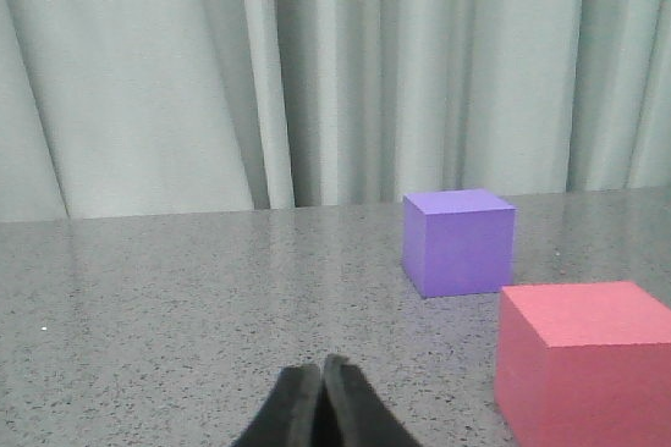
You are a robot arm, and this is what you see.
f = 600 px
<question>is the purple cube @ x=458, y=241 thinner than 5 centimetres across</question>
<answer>No.</answer>
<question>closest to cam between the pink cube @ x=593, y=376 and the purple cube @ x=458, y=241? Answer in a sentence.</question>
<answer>The pink cube @ x=593, y=376 and the purple cube @ x=458, y=241 differ in depth, and the closer of them is the pink cube.</answer>
